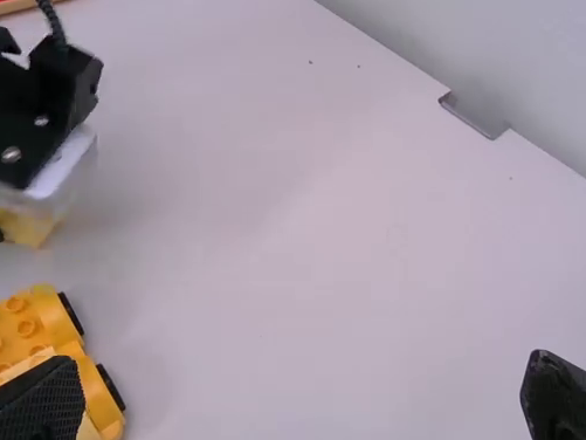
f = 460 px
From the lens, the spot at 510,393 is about 0.27 metres away.
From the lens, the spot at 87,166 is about 0.21 metres away.
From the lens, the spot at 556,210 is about 0.37 metres away.
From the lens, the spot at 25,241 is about 0.28 metres away.
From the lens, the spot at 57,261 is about 0.28 metres away.
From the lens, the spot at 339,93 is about 0.42 metres away.
